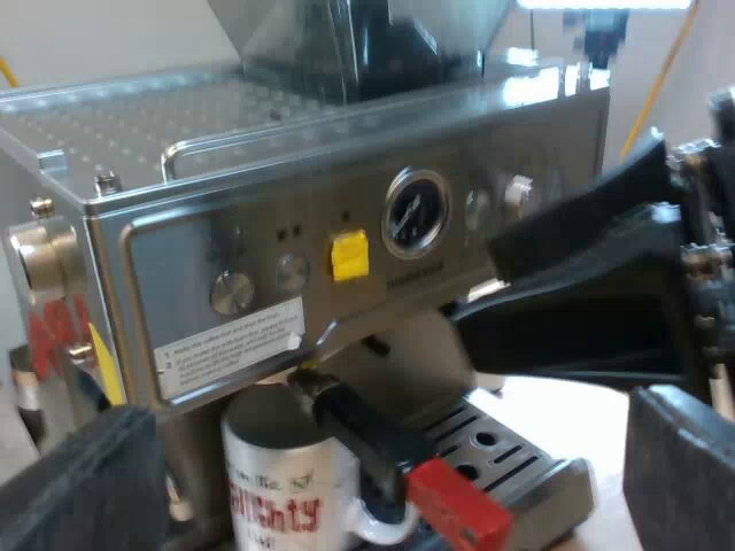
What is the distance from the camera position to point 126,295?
264 millimetres

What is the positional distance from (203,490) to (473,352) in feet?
0.957

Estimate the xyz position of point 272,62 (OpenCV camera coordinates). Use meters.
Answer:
(-0.062, -0.138, 0.418)

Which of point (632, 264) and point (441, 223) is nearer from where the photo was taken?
point (632, 264)

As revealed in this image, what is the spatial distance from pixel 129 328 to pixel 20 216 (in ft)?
0.420

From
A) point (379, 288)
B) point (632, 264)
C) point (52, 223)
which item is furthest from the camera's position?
point (379, 288)

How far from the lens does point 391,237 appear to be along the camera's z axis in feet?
1.112

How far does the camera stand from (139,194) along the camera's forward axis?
25.4cm

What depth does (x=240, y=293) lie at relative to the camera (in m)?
0.294

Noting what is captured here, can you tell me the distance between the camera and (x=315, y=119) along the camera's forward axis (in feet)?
1.052

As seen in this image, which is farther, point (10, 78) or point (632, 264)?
point (10, 78)

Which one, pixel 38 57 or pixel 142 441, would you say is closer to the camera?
pixel 142 441

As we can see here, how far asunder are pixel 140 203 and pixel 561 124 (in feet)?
0.788

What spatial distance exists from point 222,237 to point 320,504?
20.3cm

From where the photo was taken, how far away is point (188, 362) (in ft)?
0.949

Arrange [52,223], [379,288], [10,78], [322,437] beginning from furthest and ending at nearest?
[10,78], [322,437], [379,288], [52,223]

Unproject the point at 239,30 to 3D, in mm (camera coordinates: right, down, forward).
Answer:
(-85, -162, 433)

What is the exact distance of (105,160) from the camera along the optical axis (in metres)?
0.295

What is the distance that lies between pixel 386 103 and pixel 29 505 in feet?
0.961

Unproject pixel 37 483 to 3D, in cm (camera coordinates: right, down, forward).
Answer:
(-4.4, 2.5, 9.1)

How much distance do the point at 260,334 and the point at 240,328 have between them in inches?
0.43

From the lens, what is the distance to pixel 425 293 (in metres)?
0.368

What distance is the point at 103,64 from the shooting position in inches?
36.17
